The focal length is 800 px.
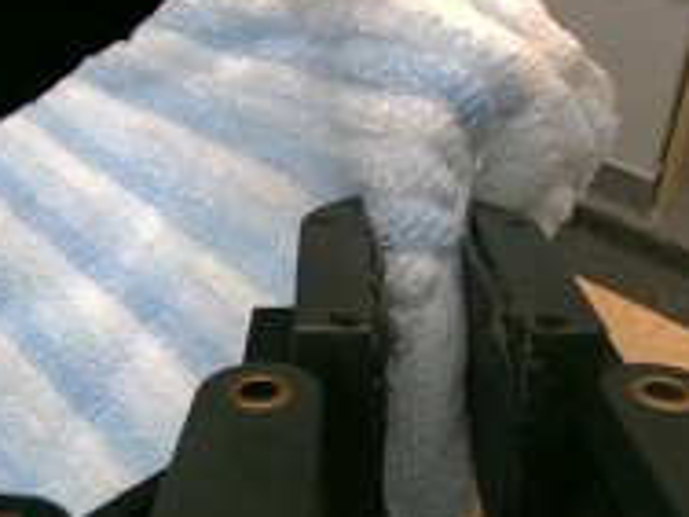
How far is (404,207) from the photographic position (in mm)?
112

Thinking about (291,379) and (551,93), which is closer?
(291,379)

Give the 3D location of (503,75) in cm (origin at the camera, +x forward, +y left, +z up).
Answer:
(12.7, -2.6, 3.0)

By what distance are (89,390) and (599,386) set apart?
0.266 feet

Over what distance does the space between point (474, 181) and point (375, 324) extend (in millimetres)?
57

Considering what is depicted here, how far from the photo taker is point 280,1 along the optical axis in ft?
0.56

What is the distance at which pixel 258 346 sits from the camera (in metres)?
0.09

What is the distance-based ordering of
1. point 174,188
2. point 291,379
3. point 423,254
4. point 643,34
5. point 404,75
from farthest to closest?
point 643,34
point 174,188
point 404,75
point 423,254
point 291,379

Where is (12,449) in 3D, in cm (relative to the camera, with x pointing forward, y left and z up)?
(11.5, 4.8, -2.7)

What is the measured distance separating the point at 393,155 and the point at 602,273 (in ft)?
4.35

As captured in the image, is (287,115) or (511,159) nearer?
(511,159)

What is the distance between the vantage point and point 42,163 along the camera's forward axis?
0.16m

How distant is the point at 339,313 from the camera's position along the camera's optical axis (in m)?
0.08

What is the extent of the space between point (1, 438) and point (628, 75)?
4.570 feet

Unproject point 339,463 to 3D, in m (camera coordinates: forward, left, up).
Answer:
(0.081, 0.001, -0.020)

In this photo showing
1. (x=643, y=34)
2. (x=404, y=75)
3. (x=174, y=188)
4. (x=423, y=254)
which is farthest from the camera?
(x=643, y=34)

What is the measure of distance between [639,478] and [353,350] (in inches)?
1.13

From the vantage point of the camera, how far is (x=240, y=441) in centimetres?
6.4

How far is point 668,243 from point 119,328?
1.42m

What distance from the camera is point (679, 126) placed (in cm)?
136.4

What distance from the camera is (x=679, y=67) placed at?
129.6 cm

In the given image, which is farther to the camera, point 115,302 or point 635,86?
point 635,86

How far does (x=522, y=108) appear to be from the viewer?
0.13 meters
